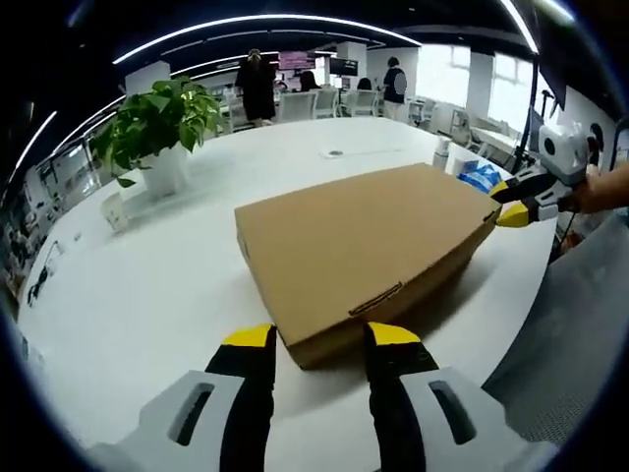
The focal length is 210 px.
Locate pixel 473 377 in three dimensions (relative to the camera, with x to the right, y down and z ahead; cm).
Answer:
(16.1, 15.2, 13.5)

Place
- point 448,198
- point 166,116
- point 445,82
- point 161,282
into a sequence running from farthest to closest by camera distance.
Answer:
1. point 445,82
2. point 166,116
3. point 161,282
4. point 448,198

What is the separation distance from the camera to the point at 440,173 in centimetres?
25.0

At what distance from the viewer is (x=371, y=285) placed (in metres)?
0.124

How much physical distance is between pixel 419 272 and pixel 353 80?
4.358 m

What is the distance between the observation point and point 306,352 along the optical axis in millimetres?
117

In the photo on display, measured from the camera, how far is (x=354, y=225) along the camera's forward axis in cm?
16.9

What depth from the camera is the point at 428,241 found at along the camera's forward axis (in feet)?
0.497

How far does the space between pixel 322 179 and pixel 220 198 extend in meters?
0.226

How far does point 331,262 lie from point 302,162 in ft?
1.437

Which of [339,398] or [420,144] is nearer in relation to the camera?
[339,398]

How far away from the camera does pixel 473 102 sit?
311.5 cm

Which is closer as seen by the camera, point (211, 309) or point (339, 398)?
point (339, 398)

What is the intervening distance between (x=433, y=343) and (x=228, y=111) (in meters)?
3.237

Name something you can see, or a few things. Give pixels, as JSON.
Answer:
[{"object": "potted green plant", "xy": [157, 123]}]

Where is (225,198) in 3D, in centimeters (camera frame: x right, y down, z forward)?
(-20.3, -7.5, 40.0)

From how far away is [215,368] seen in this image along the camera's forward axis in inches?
2.46

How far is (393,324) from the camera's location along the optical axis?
19.8 centimetres
